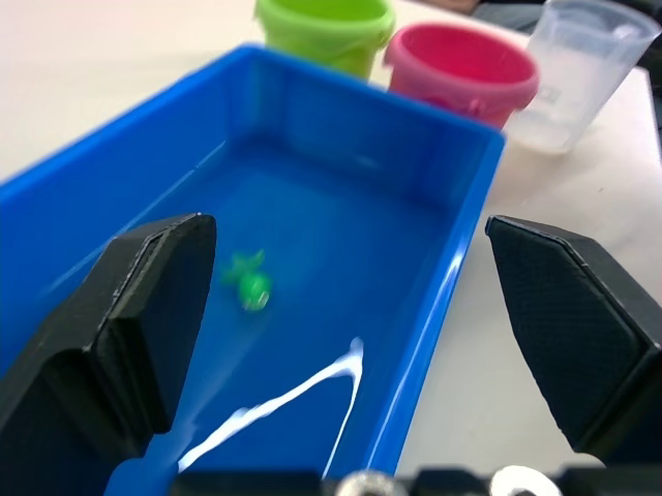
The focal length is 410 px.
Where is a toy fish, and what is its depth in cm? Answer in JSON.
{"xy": [253, 284], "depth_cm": 22.5}
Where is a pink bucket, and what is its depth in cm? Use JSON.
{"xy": [479, 85], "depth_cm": 28.6}
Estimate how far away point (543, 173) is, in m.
0.393
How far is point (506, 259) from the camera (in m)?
0.091
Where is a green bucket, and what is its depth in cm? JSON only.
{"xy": [291, 21], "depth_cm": 32.2}
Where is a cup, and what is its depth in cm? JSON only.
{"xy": [587, 43], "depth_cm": 35.6}
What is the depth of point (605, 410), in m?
0.062
